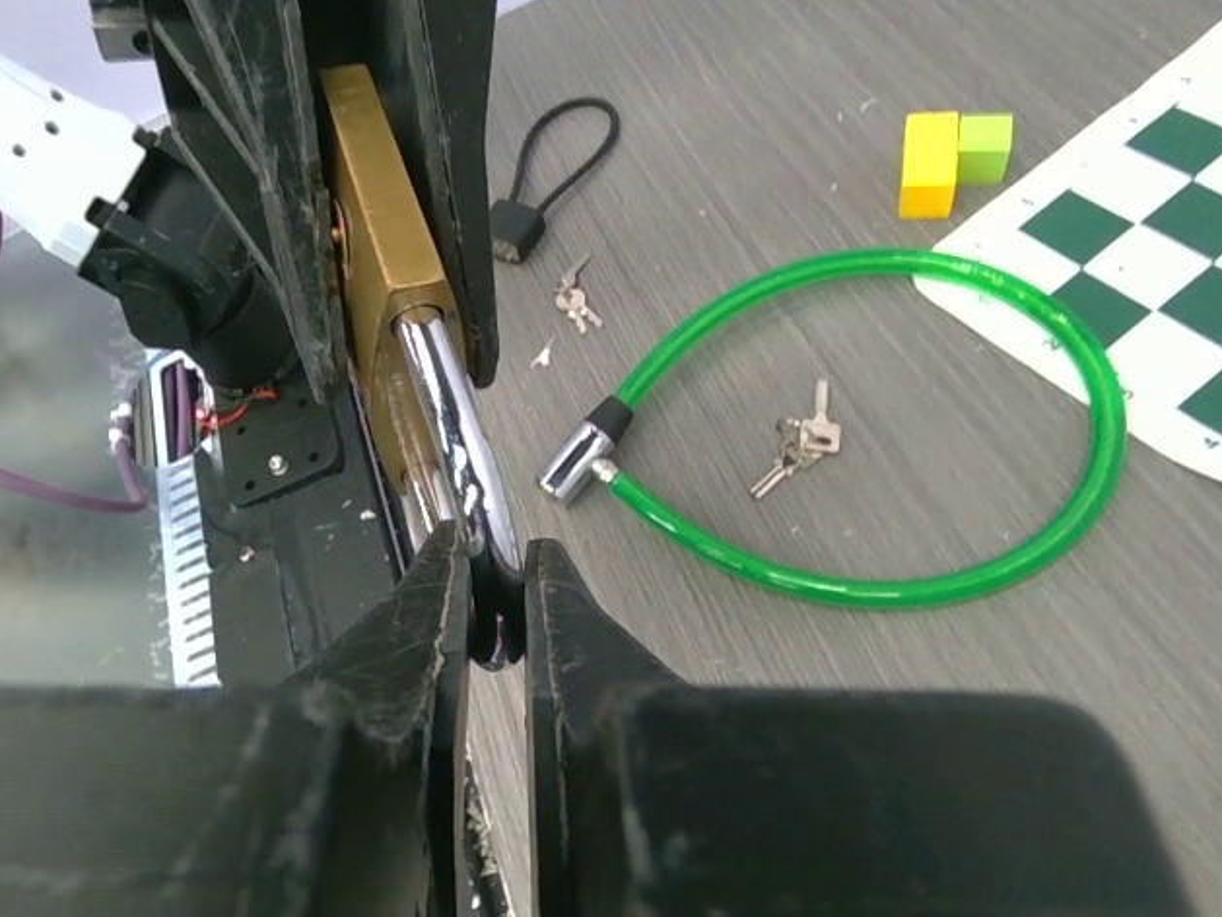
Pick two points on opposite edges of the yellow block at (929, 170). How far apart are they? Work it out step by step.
True size ≈ 5.5 cm
Opposite edges: (926, 218), (933, 113)
Size in the image = √((933 − 926)² + (218 − 113)²) = 105 px
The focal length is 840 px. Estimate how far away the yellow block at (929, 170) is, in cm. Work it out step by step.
Depth = focal length × true size ÷ size in the image = 840 × 5.5 ÷ 105 = 44.0 cm
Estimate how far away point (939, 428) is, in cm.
38.5
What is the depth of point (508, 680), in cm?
38.7
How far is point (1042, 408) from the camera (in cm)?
37.6
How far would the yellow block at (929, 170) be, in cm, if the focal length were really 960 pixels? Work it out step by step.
Depth = focal length × true size ÷ size in the image = 960 × 5.5 ÷ 105 = 50.3 cm
